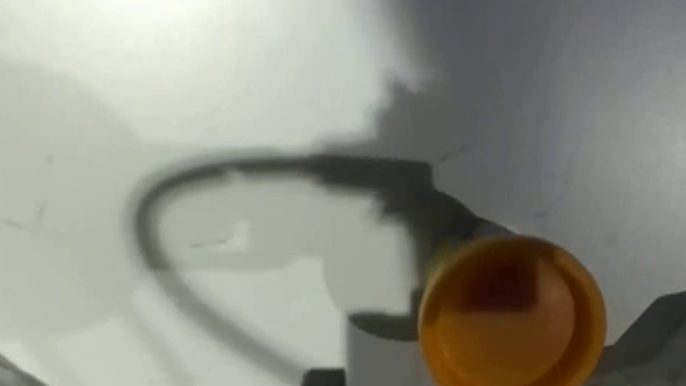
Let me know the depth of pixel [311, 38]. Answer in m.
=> approximately 0.267m
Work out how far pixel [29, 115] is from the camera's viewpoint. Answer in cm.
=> approximately 27.2cm
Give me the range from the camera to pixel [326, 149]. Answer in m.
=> approximately 0.274m
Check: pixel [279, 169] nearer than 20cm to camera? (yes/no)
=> no
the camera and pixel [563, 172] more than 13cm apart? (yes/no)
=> yes
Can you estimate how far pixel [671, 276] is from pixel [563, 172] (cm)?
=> approximately 5.4cm
